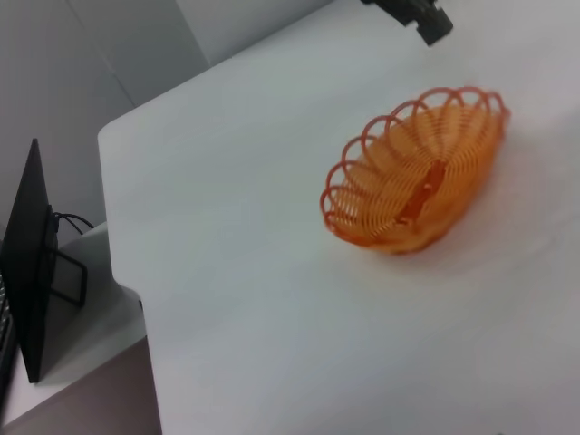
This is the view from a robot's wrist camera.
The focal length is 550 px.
Question: Would you say the surface at x=378, y=122 or the surface at x=451, y=335 is farther from the camera? Answer in a sentence.
Answer: Of the surface at x=378, y=122 and the surface at x=451, y=335, the more remote from the camera is the surface at x=378, y=122.

Question: Compared with the surface at x=198, y=372, is the surface at x=296, y=175 closer to the camera? Yes or no?
Answer: no

Question: Under 550 millimeters from the camera, the surface at x=545, y=372? Yes or no?
Answer: yes

Question: In terms of depth, which comes first from the camera: the surface at x=72, y=66 or the surface at x=381, y=384? Answer in a sentence.
Answer: Of the surface at x=72, y=66 and the surface at x=381, y=384, the lower depth value goes to the surface at x=381, y=384.

Question: what is distance between the surface at x=451, y=335 and the surface at x=296, y=175
Answer in a sentence.
Answer: The distance from the surface at x=451, y=335 to the surface at x=296, y=175 is 250 millimeters.

